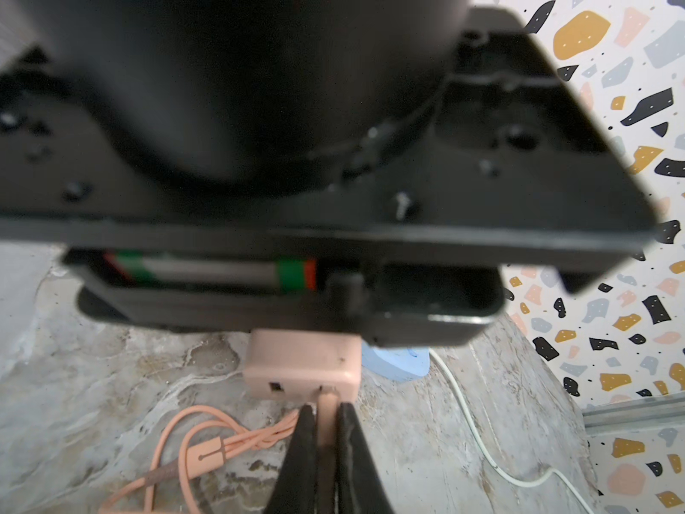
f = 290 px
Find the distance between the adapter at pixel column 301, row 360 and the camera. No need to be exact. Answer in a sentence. The adapter at pixel column 301, row 360 sits 10 cm from the camera.
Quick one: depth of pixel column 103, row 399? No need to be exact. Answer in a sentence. The distance from the camera to pixel column 103, row 399 is 16 cm.
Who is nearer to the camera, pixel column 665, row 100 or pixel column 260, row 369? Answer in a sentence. Comparing pixel column 665, row 100 and pixel column 260, row 369, the smaller distance from the camera belongs to pixel column 260, row 369.
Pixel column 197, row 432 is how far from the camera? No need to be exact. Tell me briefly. The depth of pixel column 197, row 432 is 18 cm.
